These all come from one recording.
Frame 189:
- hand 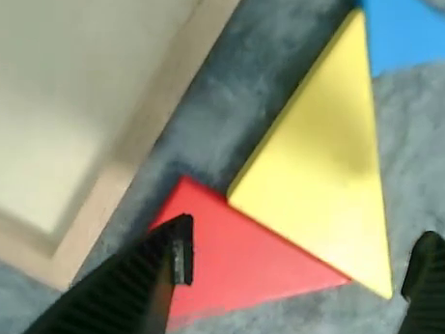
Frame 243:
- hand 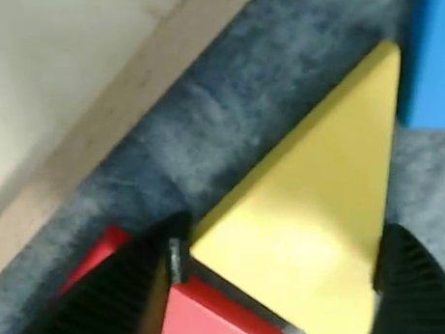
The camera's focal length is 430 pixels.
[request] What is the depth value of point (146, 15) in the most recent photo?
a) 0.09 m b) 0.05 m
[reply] a) 0.09 m
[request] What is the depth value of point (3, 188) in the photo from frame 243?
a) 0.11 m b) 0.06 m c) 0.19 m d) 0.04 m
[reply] a) 0.11 m
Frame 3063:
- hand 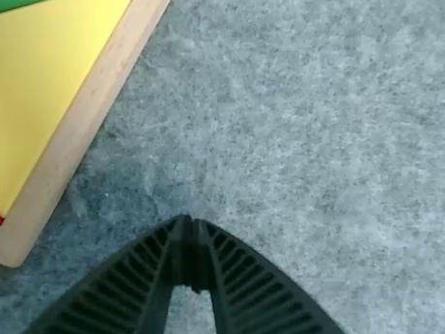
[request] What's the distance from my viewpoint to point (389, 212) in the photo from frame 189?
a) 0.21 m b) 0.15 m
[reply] b) 0.15 m
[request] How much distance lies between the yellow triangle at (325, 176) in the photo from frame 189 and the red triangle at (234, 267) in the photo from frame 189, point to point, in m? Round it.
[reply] 0.04 m
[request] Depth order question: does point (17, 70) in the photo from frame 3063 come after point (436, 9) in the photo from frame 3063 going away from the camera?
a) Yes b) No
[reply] b) No
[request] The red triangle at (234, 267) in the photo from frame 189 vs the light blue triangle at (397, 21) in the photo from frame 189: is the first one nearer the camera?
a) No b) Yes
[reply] a) No
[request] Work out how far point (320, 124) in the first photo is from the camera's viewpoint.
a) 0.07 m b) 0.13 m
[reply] b) 0.13 m
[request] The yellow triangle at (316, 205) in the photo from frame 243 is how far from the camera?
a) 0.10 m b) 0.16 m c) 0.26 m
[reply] a) 0.10 m
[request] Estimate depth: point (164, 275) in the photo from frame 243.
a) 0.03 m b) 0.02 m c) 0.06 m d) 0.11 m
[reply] d) 0.11 m
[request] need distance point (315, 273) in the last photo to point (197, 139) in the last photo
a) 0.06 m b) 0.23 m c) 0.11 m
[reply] a) 0.06 m
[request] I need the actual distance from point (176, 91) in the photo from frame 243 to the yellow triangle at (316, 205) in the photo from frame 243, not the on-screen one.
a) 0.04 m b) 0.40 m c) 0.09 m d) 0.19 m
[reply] a) 0.04 m
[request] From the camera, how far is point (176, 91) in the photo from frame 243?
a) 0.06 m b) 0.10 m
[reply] b) 0.10 m
